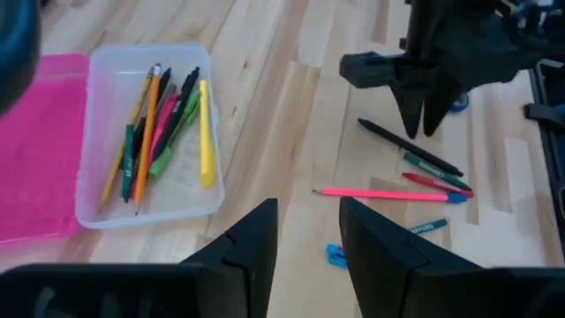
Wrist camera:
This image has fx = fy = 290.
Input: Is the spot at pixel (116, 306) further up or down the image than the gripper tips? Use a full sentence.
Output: In the image, the spot at pixel (116, 306) appears further down.
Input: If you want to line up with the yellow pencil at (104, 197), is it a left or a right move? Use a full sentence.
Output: With the gripper as reference, the yellow pencil at (104, 197) sits to the left.
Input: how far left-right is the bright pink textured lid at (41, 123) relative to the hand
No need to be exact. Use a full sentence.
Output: Measured sideways from the fingers, the position of the bright pink textured lid is 29 cm to the left.
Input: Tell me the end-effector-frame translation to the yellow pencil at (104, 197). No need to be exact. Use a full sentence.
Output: You'd move 19 cm to the left, 8 cm down and 16 cm forward.
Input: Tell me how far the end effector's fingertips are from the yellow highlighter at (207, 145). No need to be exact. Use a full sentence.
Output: The distance separating the yellow highlighter at (207, 145) from the fingertips is 24 cm.
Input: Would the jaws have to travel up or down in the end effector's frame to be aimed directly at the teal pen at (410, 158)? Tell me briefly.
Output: Move the gripper down.
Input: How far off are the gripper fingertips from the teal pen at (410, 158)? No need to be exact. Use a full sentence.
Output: From the end effector fingertips to the teal pen at (410, 158) it is 29 cm.
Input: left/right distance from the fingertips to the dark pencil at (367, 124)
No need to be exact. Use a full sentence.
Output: The left-right offset of the dark pencil at (367, 124) with respect to the end effector is 10 cm to the right.
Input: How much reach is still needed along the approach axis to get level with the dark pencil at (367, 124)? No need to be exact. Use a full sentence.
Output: Looking down the gripper's axis, the fingertips are behind the dark pencil at (367, 124) by 27 cm.
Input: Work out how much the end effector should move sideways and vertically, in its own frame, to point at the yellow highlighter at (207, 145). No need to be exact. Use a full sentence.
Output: It's 10 cm to the left and 4 cm down in the gripper's frame.
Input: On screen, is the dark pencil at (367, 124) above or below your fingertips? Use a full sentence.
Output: In the picture, the dark pencil at (367, 124) is above the fingertips.
